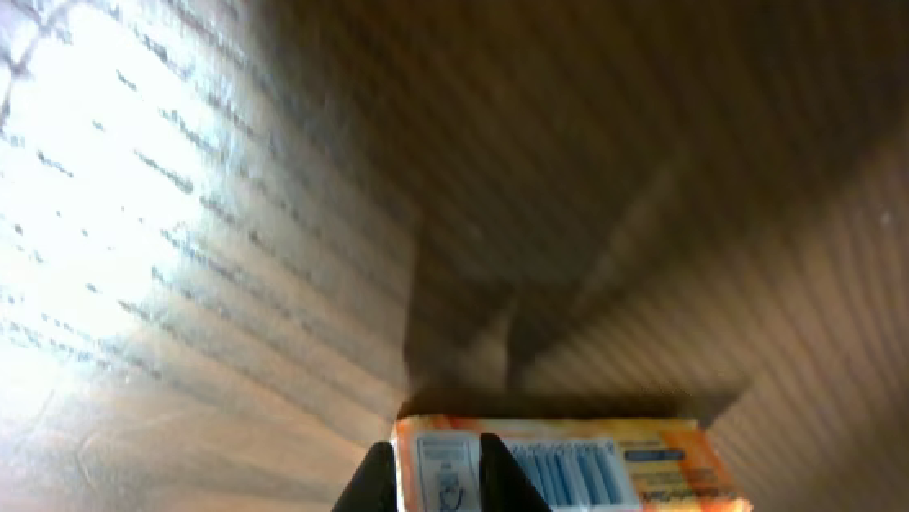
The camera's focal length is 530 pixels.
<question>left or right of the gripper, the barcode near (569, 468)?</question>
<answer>right</answer>
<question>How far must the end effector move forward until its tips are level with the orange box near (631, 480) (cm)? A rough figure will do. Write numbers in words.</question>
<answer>one centimetre</answer>
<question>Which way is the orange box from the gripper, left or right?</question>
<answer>right</answer>
